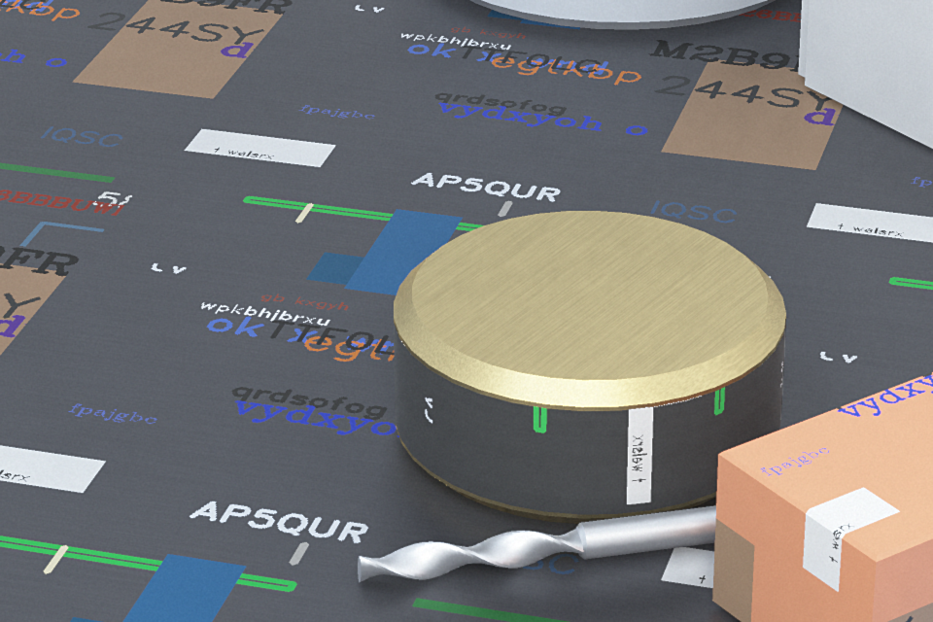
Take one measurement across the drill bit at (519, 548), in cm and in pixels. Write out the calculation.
Actual span ~ 7.5 cm
Endpoints: (358, 569), (714, 524)
Apparent span = sqrt((714 - 358)**2 + (569 - 524)**2) = 359 px
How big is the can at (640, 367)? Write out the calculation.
Actual span ~ 8.3 cm
Endpoints: (395, 367), (783, 367)
Apparent span = 783 - 395 = 388 px
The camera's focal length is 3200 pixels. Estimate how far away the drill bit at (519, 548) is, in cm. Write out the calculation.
Distance = focal length * actual span / apparent span = 3200 * 7.5 / 359 = 66.9 cm
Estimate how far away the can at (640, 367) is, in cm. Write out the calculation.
Distance = focal length * actual span / apparent span = 3200 * 8.3 / 388 = 68.5 cm
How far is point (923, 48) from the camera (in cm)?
82.2
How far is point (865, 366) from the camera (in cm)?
73.2
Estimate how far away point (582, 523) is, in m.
0.661
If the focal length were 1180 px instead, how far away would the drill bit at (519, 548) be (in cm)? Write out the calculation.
Distance = focal length * actual span / apparent span = 1180 * 7.5 / 359 = 24.7 cm
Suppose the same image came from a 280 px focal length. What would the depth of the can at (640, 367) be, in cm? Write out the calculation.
Distance = focal length * actual span / apparent span = 280 * 8.3 / 388 = 6.0 cm
